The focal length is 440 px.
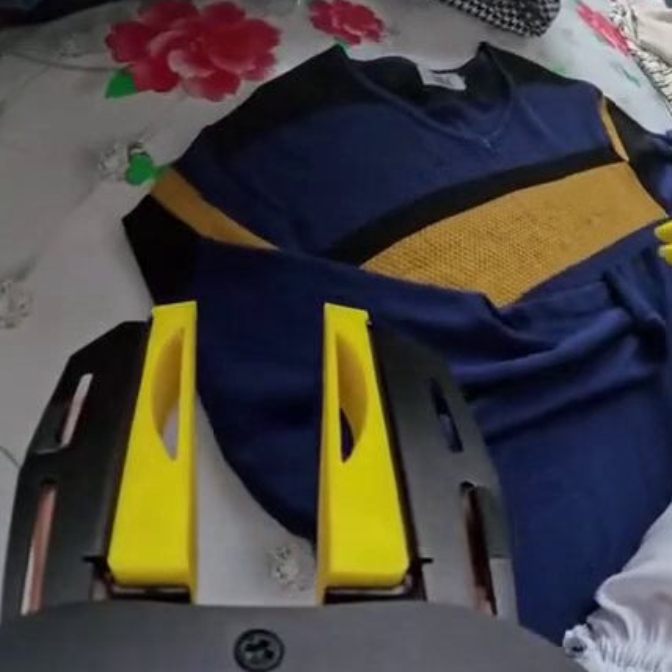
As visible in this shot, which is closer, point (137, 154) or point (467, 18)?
point (137, 154)

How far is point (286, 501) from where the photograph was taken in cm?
26.2

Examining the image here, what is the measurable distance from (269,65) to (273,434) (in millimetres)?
321

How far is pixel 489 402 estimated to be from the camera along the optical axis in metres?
0.328

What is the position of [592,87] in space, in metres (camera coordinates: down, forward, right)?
(-0.336, 0.511, 0.373)

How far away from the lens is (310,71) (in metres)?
0.358

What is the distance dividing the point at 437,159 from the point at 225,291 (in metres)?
0.231

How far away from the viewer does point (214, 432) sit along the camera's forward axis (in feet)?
0.870

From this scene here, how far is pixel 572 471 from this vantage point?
0.341 metres

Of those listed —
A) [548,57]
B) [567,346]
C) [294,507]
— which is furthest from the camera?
[548,57]

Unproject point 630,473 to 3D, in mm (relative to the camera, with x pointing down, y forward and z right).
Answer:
(130, 362, 281)

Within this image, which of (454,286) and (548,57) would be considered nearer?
(454,286)

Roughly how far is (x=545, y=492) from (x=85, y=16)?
58.9 centimetres

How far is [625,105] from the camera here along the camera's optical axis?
577 millimetres

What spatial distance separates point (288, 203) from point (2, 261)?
0.211 metres

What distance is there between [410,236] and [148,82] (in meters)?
0.255

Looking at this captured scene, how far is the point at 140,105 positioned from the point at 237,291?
18.2cm

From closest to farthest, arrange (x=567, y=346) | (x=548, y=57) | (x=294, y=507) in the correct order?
(x=294, y=507)
(x=567, y=346)
(x=548, y=57)

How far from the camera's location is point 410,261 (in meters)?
0.340

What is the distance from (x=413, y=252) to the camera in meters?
0.343

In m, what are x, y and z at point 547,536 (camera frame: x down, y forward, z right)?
(0.160, 0.319, 0.173)

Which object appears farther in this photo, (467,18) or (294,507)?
(467,18)

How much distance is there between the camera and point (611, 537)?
33.8 cm
